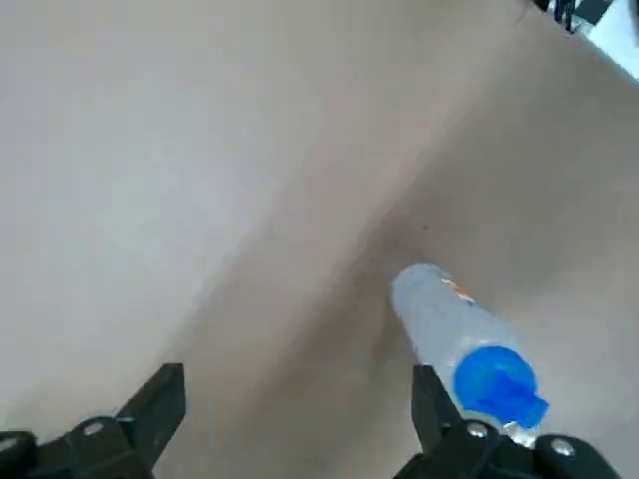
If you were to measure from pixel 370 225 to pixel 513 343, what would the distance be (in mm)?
256

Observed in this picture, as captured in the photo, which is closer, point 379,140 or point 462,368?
point 462,368

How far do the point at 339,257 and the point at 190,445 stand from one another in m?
0.369

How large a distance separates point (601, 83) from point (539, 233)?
20.3cm

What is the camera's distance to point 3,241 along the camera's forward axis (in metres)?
0.519

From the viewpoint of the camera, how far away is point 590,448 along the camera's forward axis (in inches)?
3.54

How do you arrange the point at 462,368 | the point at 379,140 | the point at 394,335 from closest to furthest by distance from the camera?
the point at 462,368, the point at 379,140, the point at 394,335

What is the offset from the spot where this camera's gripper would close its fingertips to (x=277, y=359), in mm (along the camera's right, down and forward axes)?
(-56, 116, 405)

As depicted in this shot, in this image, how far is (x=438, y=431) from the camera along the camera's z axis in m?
0.106

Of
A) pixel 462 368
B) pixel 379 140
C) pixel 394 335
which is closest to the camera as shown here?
pixel 462 368

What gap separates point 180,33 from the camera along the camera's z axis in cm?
47.5

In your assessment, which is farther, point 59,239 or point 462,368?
point 59,239

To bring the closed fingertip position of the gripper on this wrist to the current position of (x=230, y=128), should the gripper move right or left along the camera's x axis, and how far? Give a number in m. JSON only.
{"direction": "left", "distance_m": 0.109}

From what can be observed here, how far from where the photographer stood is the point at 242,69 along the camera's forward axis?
484 millimetres

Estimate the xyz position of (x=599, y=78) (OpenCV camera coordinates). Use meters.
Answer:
(0.356, -0.213, 0.491)

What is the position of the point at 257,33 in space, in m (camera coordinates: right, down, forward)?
(-0.079, -0.262, 0.476)

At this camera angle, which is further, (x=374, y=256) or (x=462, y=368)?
(x=374, y=256)

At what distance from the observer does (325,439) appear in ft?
1.926

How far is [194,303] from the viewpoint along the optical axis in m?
0.542

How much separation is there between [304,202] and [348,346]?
0.713ft

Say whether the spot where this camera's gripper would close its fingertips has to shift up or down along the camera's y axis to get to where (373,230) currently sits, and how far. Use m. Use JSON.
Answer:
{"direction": "up", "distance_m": 0.071}

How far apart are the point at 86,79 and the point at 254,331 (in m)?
0.394

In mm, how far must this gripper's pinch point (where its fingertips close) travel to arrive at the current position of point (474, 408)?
199

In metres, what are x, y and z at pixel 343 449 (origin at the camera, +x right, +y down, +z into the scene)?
(0.035, 0.314, 0.591)

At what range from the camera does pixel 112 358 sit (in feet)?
1.820

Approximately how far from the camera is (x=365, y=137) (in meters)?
0.502

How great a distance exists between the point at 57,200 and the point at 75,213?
28 millimetres
